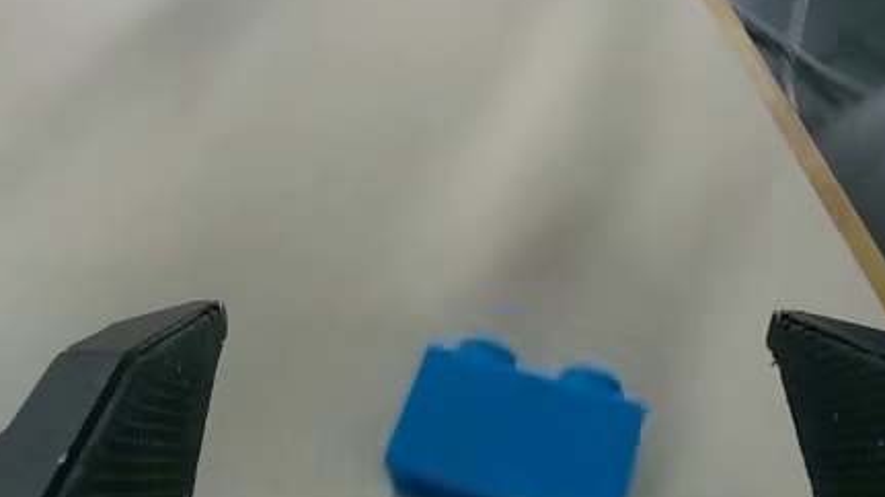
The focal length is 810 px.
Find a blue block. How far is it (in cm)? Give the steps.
Location: (518, 446)
Edges: (406, 402), (630, 476)
Apparent size = sqrt((630 - 406)**2 + (476 - 402)**2) = 236 px
Real size ~ 3.3 cm
Depth = focal length * real size / apparent size = 810 * 3.3 / 236 = 11.3 cm
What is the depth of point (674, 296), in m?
0.134
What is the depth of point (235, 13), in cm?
18.5
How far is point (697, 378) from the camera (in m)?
0.124
